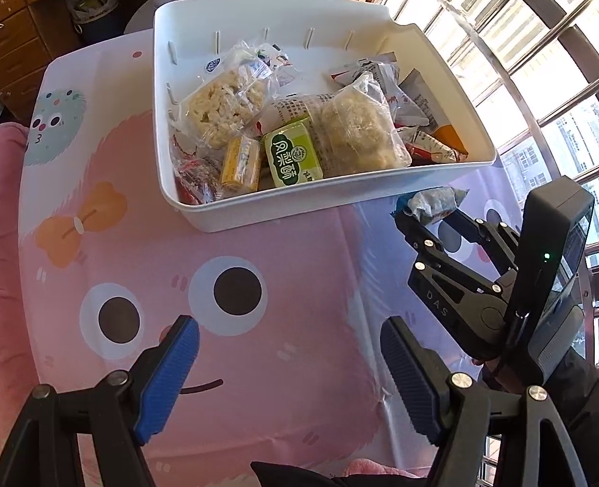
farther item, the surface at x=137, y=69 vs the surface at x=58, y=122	surface at x=137, y=69
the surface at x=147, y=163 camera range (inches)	9.9
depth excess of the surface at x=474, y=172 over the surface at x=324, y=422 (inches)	4.6
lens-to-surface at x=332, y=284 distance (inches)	10.5
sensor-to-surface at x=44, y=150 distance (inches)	8.8
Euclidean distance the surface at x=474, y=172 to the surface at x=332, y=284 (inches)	10.8
